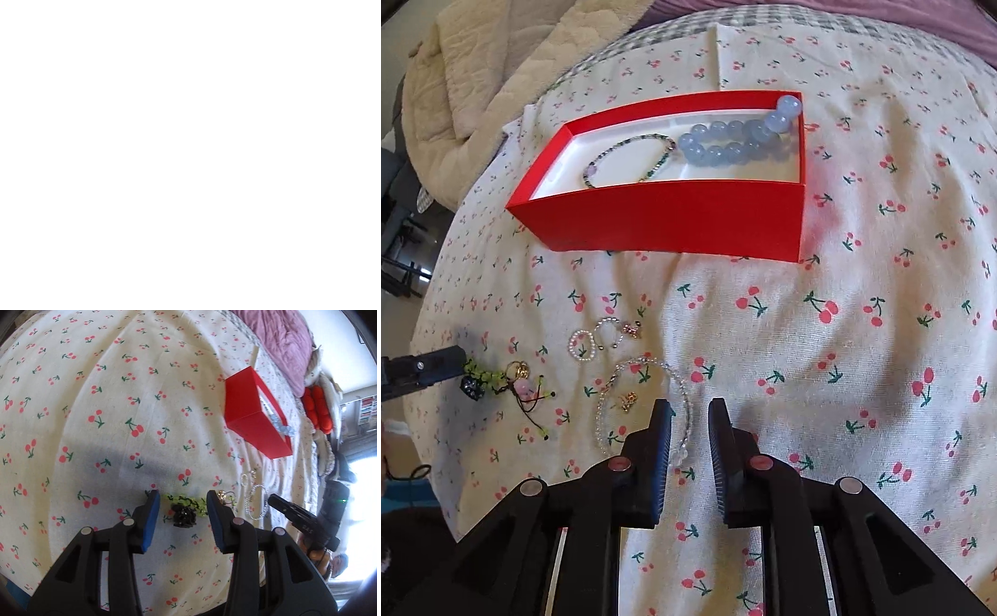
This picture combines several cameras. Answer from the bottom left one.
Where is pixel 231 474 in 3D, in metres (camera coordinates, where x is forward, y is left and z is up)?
(0.182, -0.064, -0.021)

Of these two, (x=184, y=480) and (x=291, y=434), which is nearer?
(x=184, y=480)

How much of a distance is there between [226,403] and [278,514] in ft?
0.992

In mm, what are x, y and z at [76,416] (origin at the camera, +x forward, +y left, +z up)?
(97, 92, 36)

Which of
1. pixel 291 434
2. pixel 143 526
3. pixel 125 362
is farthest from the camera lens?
pixel 291 434

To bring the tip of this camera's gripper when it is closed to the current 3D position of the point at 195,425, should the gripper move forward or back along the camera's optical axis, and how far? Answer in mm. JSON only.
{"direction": "forward", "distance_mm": 29}

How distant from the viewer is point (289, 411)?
0.423m

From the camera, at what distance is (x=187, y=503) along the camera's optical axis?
135 millimetres

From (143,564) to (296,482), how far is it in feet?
1.752

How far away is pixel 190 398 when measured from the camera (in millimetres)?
161

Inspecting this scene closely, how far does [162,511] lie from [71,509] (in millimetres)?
82

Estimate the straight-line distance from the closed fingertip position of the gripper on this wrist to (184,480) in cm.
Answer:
1.8

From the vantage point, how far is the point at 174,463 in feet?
0.460

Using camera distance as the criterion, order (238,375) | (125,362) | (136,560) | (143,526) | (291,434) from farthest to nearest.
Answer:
(291,434), (238,375), (125,362), (136,560), (143,526)

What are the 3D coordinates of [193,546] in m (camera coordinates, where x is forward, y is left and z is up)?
(0.137, -0.013, -0.097)

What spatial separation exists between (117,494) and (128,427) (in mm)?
58

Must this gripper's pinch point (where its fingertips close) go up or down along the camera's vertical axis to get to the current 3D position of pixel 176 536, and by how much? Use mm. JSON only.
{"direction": "down", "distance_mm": 43}

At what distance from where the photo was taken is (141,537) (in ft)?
0.211

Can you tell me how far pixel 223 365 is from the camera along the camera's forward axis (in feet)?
0.704

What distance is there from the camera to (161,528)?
124mm

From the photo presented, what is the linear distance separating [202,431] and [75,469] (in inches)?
5.32

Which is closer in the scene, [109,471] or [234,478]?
[109,471]

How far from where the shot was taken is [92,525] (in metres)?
0.093

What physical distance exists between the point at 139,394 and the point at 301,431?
2.383 feet

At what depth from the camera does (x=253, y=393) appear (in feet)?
0.519

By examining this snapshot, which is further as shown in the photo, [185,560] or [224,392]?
[224,392]

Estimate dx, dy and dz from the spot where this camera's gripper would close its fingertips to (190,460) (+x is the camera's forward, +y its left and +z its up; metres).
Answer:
(0.020, -0.009, 0.032)
